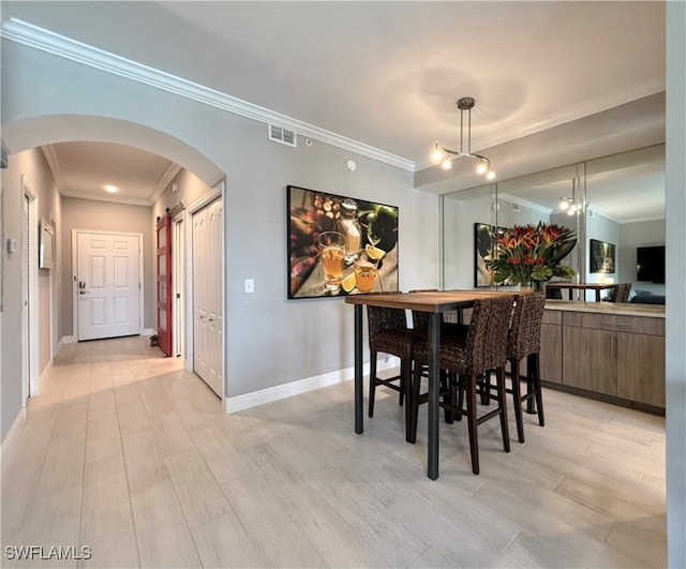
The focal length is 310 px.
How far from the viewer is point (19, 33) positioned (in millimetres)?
1847

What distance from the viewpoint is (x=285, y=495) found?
1705 mm

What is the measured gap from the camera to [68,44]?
196cm

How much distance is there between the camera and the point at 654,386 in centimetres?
257

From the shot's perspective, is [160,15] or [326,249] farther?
[326,249]

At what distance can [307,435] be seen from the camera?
7.66ft

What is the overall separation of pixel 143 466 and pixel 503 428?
2294 mm

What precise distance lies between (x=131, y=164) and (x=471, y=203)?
4.74 m

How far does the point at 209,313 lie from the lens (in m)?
3.31

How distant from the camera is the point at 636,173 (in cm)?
306

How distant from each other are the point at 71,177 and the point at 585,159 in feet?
22.3

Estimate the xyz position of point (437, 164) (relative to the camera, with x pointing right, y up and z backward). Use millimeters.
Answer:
(1176, 1489, -3893)

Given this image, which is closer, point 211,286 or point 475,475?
point 475,475

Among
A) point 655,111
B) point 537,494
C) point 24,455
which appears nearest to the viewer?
point 537,494

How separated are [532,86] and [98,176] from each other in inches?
224

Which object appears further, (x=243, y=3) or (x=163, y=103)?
(x=163, y=103)

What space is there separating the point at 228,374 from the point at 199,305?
119 centimetres

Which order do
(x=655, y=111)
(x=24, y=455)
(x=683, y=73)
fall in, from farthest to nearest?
(x=655, y=111), (x=24, y=455), (x=683, y=73)

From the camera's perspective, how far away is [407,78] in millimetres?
2402

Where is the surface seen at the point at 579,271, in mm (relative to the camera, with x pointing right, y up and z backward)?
(2556, 139, -3395)

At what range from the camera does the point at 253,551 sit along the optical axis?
1360 millimetres

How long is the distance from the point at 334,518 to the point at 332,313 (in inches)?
81.8

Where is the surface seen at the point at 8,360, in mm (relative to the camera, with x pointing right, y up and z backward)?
(-2409, -547, -2258)
